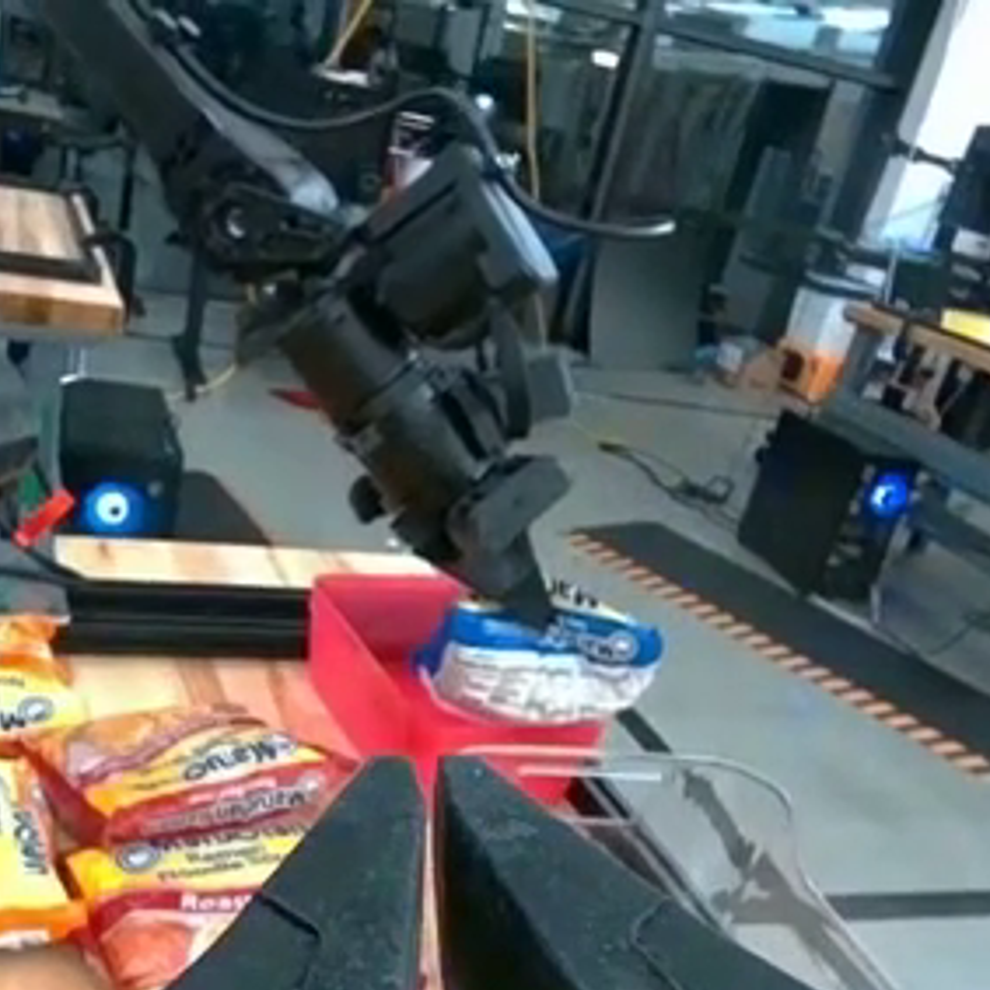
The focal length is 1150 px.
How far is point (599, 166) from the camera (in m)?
4.90
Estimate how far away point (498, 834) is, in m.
0.09
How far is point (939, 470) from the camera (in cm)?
329.1
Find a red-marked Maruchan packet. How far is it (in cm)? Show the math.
Pixel: (180, 771)
Endpoints: (54, 787), (336, 755)
Size in pixels = sqrt((336 - 54)^2 + (787 - 755)^2) = 284 px
Physical size ≈ 14.2 cm
Distance from the camera = focal length * physical size / size in pixels = 1150 * 14.2 / 284 = 57.5 cm
